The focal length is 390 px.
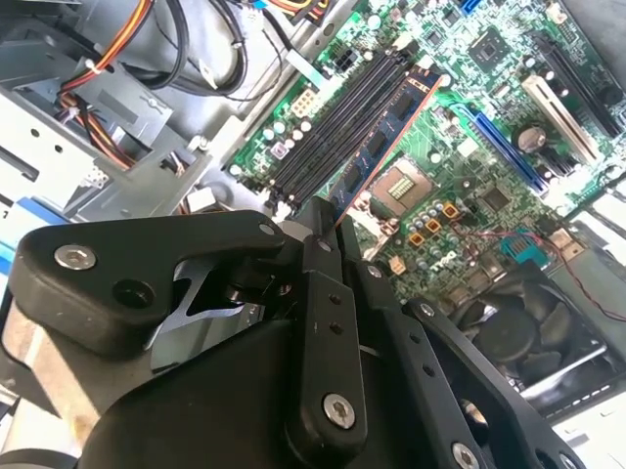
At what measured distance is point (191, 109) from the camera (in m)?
0.304

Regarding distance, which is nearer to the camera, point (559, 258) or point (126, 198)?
point (126, 198)

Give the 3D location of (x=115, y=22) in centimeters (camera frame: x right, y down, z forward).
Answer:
(-14.0, -15.1, 27.3)

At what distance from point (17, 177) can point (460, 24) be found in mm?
274

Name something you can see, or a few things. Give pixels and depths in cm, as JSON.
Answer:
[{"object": "motherboard", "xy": [460, 128], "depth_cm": 29.4}, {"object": "ram", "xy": [386, 147], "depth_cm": 14.3}]

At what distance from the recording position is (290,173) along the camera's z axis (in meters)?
0.309

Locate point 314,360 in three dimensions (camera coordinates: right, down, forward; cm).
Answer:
(0.0, 2.3, 7.0)

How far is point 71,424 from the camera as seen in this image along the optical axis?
61 mm

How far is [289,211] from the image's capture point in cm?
31.9

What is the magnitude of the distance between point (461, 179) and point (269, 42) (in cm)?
18.3

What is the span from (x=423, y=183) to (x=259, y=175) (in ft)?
0.438

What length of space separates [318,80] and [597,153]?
217 mm

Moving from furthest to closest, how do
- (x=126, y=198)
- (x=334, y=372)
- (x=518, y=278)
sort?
1. (x=518, y=278)
2. (x=126, y=198)
3. (x=334, y=372)

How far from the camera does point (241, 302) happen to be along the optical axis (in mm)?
106

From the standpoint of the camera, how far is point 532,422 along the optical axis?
0.277ft

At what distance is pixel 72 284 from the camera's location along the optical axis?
0.210ft

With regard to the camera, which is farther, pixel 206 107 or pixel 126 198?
pixel 206 107

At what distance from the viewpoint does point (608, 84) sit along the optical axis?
275 millimetres
